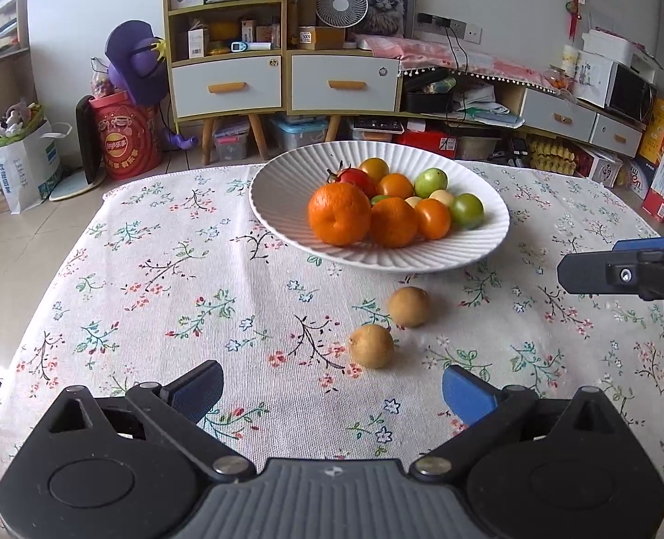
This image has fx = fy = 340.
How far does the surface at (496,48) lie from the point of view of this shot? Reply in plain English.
Around 115 centimeters.
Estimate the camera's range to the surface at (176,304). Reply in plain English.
It's roughly 22 centimeters from the lens.
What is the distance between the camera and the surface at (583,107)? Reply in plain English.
It's about 108 centimeters away.
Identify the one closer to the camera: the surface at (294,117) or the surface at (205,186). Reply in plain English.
It looks like the surface at (205,186) is nearer.
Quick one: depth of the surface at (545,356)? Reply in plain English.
It's about 19 centimeters away.
